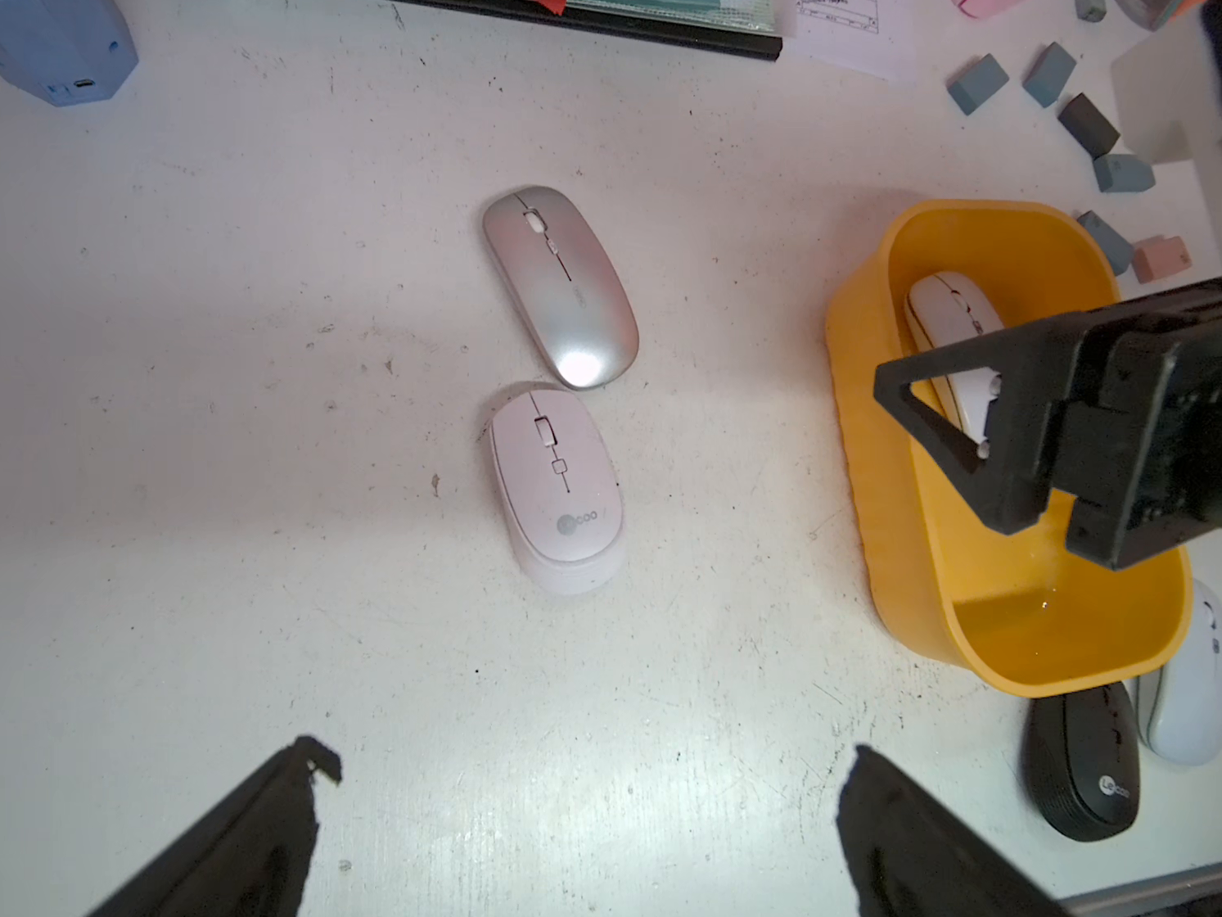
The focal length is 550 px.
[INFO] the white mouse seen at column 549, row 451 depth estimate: 0.272 m.
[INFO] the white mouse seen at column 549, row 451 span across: 0.057 m.
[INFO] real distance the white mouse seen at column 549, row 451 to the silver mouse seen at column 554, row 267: 0.099 m.
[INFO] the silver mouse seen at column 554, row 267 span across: 0.058 m.
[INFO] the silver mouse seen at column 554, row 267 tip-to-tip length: 0.111 m.
